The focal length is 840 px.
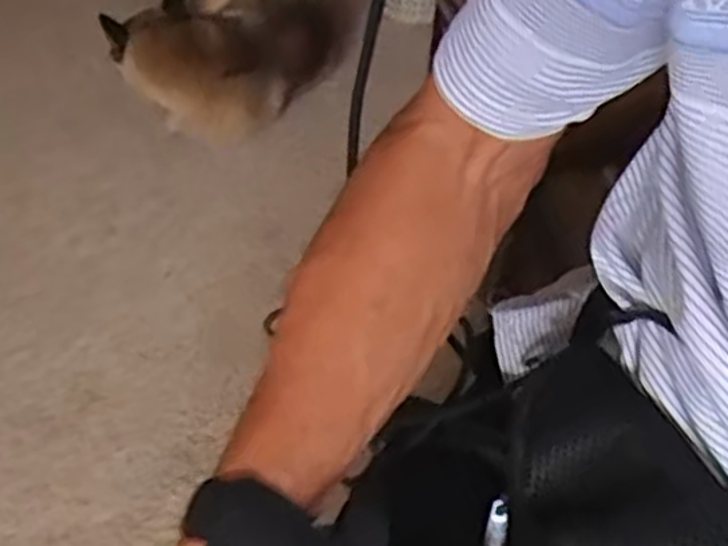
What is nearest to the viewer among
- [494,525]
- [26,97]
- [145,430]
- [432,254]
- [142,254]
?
[432,254]

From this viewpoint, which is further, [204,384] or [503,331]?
[204,384]

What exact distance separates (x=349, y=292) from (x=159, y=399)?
2.728ft

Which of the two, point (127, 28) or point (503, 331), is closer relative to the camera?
point (503, 331)

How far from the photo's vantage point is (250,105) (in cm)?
139.3

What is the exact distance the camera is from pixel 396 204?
0.34 metres

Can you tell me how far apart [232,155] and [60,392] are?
487 mm

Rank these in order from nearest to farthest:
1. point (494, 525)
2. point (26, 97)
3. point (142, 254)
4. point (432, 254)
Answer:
point (432, 254), point (494, 525), point (142, 254), point (26, 97)

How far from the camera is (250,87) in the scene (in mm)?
1388

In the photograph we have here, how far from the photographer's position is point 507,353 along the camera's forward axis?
0.48 m

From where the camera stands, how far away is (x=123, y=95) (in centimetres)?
165.5

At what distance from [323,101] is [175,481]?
28.15 inches

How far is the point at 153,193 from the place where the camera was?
4.512ft

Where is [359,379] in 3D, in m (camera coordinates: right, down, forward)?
(-0.002, 0.043, 0.339)

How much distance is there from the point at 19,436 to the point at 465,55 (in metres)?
0.94

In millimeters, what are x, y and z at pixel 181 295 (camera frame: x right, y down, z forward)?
(-273, 33, 1232)

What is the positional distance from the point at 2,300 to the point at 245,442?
3.370ft

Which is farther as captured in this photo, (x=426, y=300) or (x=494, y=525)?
(x=494, y=525)

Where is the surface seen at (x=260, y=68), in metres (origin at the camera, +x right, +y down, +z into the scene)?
(-0.175, -0.344, 1.395)

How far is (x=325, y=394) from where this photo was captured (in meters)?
0.33

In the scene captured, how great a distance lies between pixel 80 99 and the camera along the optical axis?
5.285 ft

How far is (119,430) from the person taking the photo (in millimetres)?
1086

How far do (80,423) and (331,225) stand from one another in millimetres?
849
